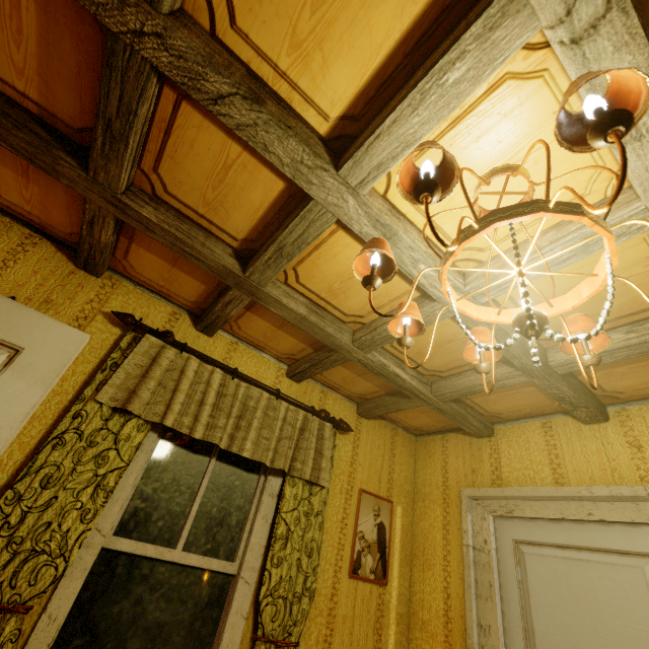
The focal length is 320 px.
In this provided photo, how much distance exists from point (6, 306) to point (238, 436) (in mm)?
1465

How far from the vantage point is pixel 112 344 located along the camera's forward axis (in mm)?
2119

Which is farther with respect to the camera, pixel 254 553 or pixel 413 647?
pixel 413 647

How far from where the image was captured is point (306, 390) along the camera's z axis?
2.93 metres

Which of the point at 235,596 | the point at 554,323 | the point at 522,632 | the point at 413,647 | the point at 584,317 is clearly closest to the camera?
the point at 584,317

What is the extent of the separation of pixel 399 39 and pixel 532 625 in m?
3.30

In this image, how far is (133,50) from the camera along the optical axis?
1.09 meters

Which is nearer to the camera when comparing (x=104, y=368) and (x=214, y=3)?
(x=214, y=3)

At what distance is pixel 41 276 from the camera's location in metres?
2.02

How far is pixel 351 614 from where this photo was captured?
243cm

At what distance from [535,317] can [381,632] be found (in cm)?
292

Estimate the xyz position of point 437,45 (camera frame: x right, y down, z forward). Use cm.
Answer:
(35, -87, 101)

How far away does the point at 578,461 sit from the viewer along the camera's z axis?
235 cm

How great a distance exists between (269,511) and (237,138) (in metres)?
2.32

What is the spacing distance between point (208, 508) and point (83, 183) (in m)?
2.06

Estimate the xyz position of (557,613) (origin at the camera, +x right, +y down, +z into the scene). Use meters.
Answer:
(1.49, 1.85, 2.08)

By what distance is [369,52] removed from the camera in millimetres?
1057

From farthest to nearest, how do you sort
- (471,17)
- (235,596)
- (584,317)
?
(235,596)
(584,317)
(471,17)

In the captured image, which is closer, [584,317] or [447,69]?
[447,69]

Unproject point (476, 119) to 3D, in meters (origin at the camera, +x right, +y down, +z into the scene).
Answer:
(0.53, -0.72, 1.14)

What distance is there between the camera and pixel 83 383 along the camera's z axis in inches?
76.8

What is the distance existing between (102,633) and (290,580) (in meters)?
1.04

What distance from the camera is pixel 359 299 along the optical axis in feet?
6.63
